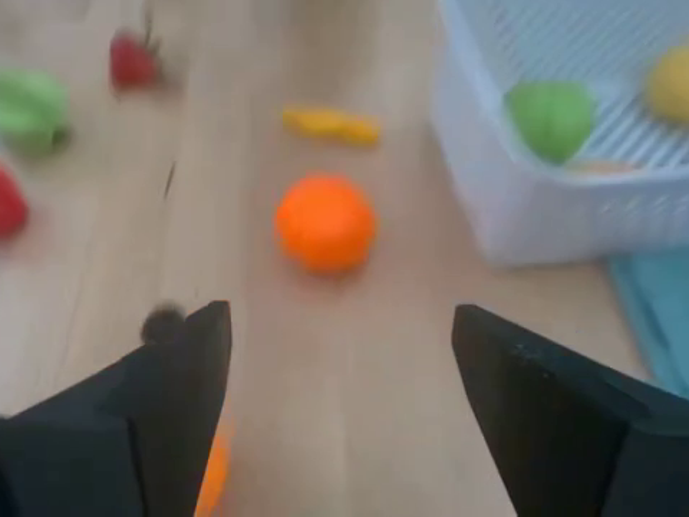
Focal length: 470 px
If this image were displayed normally, would the green ball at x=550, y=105 show up on the left or right half?
right
If a hand at the photo's centre retreats from the green ball, does it go right or left?
left
To set a cup down right next to the basket at x=550, y=216, which side of the image should it go on, left or right?
right
